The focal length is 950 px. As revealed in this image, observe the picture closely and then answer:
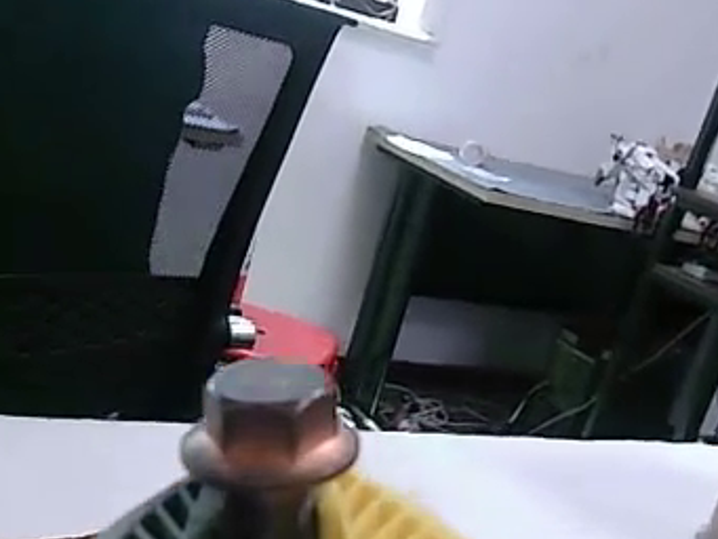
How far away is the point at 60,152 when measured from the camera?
72.2 centimetres

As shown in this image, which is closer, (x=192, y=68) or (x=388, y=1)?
(x=192, y=68)

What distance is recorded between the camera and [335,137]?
2106mm

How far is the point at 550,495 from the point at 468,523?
0.080 m

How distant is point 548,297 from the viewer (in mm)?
2231

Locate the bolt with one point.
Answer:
[270, 426]

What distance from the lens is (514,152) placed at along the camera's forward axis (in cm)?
224.1

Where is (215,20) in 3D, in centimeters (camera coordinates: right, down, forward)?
(-11.1, -19.3, 73.8)

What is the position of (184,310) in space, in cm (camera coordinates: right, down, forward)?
(-15.5, 3.6, 83.2)

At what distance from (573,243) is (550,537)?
1.766m

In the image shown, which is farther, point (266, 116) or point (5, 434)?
point (266, 116)

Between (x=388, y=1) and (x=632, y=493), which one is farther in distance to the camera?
(x=388, y=1)

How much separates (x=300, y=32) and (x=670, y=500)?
0.455 meters

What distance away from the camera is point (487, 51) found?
215.8cm

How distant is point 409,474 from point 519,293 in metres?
1.707

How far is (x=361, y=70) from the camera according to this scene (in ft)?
6.835

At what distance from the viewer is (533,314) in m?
2.251

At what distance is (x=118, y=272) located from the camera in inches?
31.06
